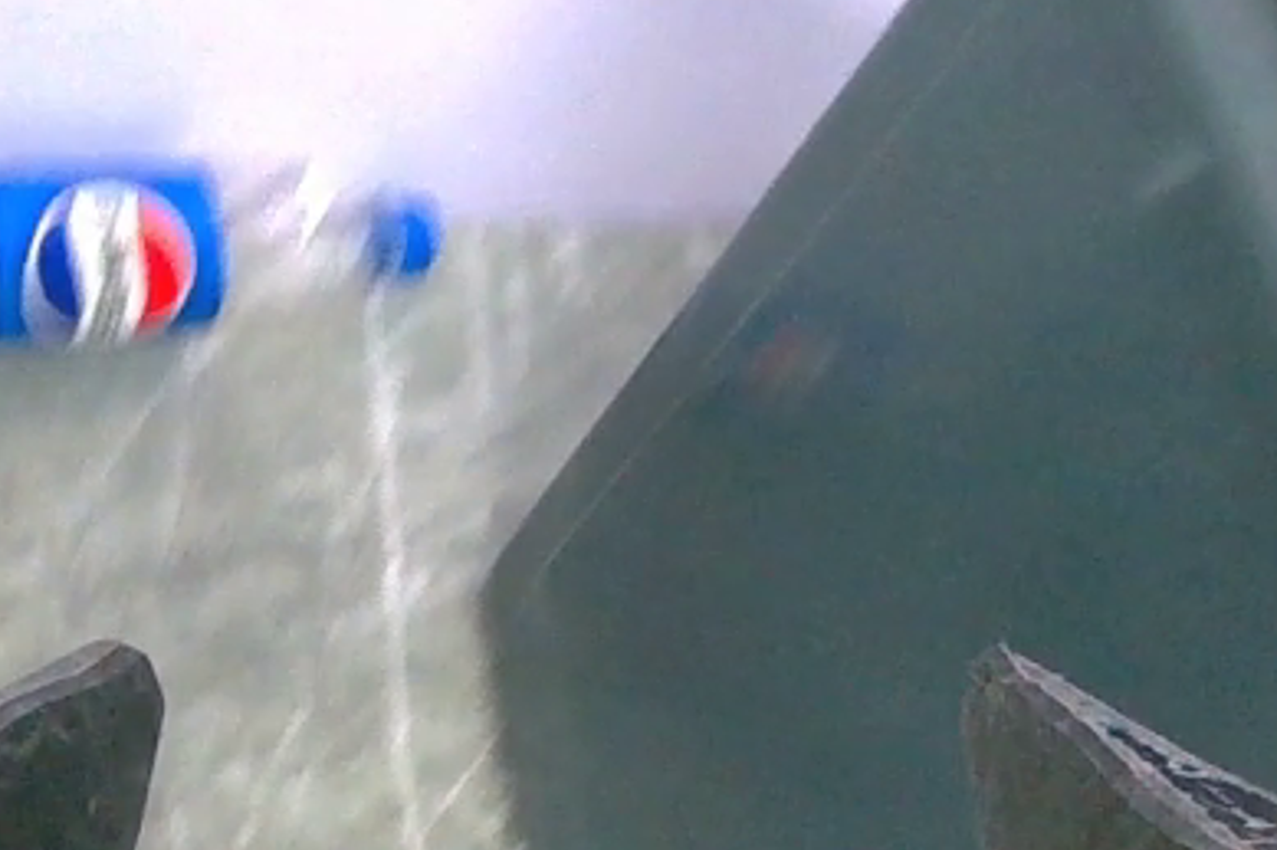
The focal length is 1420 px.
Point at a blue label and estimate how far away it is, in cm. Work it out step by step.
Pixel: (109, 228)
Edge pixels: (100, 169), (106, 342)
Apparent size = sqrt((106 - 100)^2 + (342 - 169)^2) = 173 px
Physical size: about 5.5 cm
Depth = focal length * physical size / apparent size = 1420 * 5.5 / 173 = 45.1 cm
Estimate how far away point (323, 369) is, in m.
0.527
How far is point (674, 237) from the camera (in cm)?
65.1
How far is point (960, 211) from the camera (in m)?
0.273
